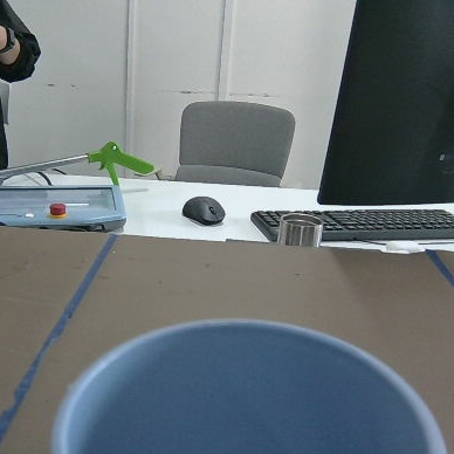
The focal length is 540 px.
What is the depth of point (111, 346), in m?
0.445
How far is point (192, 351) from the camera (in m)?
0.154
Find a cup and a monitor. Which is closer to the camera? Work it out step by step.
Cup: at (212, 415), depth ≈ 15.6 cm
Monitor: at (452, 46), depth ≈ 69.5 cm
Compare the depths: 15.6 < 69.5
Answer: cup
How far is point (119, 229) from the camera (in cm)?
100.2
